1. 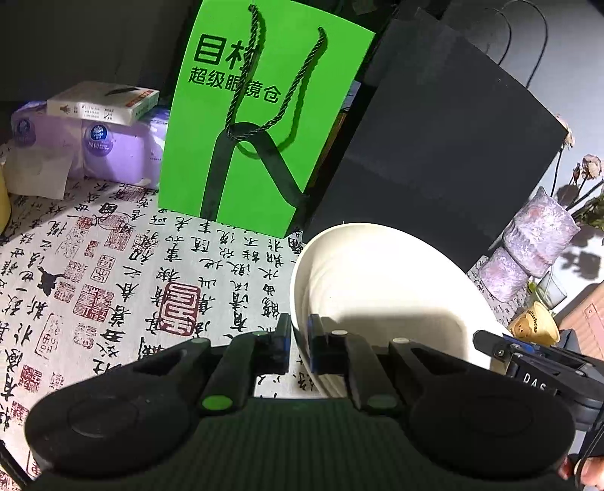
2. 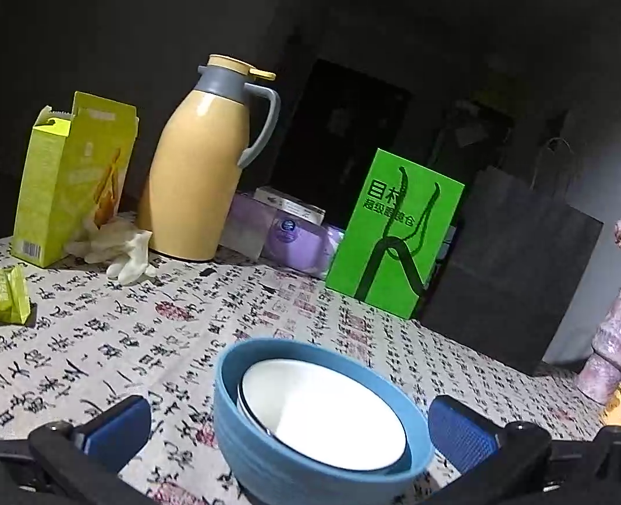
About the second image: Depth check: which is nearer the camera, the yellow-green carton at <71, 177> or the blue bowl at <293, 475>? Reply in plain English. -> Of the yellow-green carton at <71, 177> and the blue bowl at <293, 475>, the one in front from the camera's view is the blue bowl.
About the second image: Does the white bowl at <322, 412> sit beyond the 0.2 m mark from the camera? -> Yes
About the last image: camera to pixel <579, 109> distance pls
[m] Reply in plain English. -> Pixel <579, 109> has a depth from the camera of 2.060 m.
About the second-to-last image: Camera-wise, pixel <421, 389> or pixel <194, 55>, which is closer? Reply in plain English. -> Between pixel <421, 389> and pixel <194, 55>, the one that comes first in depth is pixel <421, 389>.
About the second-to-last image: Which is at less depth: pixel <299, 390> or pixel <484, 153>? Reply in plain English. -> Of pixel <299, 390> and pixel <484, 153>, the one in front from the camera's view is pixel <299, 390>.
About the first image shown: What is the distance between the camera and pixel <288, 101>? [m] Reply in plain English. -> The camera's distance to pixel <288, 101> comes out to 0.240 m.
